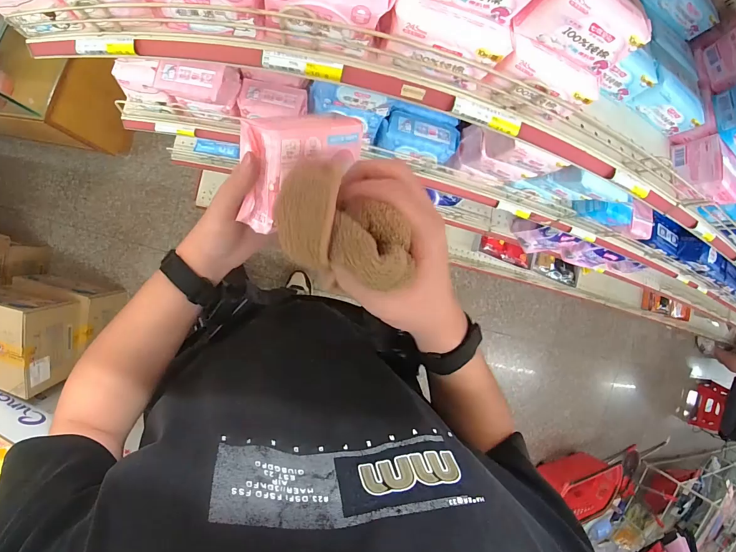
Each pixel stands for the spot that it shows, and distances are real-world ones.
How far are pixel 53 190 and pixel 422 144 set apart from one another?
158.5 centimetres

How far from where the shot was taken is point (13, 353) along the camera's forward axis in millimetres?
690

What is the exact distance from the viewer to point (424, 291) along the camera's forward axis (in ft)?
0.928

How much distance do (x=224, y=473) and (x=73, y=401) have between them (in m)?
0.224

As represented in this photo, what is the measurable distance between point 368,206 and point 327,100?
0.363 metres

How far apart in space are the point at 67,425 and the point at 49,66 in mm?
1178

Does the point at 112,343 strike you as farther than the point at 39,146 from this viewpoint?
No

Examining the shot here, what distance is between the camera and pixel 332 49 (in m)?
0.313

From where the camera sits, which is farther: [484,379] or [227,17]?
[484,379]

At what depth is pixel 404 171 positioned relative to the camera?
27.5 cm

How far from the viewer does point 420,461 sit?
0.226 m

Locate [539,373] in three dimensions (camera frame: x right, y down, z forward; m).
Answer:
(0.887, 0.482, 1.774)

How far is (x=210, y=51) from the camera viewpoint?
31.6 centimetres

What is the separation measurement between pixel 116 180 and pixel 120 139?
0.183m

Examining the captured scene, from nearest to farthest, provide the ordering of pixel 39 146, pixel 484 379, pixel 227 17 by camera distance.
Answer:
1. pixel 227 17
2. pixel 484 379
3. pixel 39 146

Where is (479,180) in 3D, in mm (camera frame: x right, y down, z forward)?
(202, -165, 651)

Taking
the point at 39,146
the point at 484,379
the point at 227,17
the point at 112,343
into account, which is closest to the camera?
the point at 227,17

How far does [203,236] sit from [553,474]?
1994 millimetres

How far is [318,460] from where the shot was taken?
0.737ft

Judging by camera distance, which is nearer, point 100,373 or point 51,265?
point 100,373

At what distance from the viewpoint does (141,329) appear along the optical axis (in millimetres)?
301

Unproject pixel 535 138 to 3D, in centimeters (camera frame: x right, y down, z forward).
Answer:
(19.6, -14.9, 38.6)

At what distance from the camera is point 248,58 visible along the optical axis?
1.051 ft
